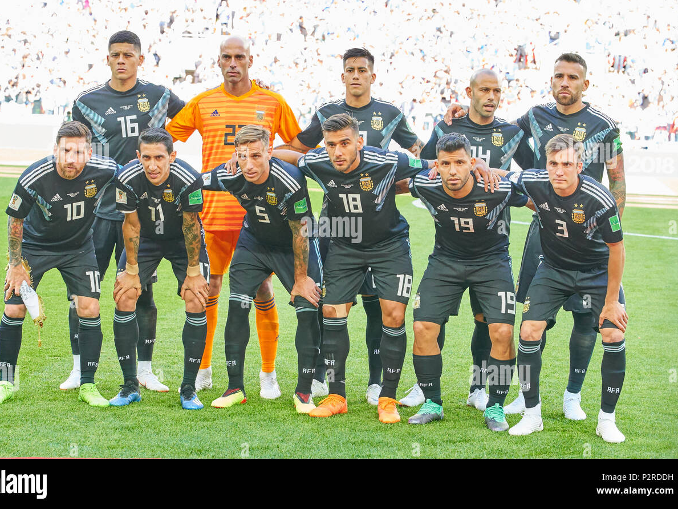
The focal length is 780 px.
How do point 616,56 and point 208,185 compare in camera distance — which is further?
point 616,56

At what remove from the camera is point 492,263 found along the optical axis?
506cm

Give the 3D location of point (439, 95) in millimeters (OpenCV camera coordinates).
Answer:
(2953, -4691, 22843)

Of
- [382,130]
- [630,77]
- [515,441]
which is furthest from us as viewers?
[630,77]

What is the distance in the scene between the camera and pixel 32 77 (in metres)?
24.7

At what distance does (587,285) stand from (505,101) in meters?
18.1

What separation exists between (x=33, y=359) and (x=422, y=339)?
127 inches

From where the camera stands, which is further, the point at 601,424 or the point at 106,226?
the point at 106,226

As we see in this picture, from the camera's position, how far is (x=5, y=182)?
16.4m

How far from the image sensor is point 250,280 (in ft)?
17.5

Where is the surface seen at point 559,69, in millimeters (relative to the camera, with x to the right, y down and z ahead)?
(1532, -1284, 5410)

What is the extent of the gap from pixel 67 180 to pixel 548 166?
10.2 ft

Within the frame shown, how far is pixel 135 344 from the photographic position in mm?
5342

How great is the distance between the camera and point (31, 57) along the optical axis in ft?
84.5

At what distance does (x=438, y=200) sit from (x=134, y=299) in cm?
216

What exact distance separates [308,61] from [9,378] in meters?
22.0

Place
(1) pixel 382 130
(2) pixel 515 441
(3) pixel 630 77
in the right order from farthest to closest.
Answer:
(3) pixel 630 77
(1) pixel 382 130
(2) pixel 515 441

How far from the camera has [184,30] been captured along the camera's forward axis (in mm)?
26464

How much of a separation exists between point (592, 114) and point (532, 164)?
21.1 inches

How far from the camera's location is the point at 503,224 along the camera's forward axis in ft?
17.0

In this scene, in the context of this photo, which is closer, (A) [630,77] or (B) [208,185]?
(B) [208,185]

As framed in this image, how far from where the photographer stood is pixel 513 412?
529 centimetres

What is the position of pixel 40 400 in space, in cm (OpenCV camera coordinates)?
(-201, 98, 521)
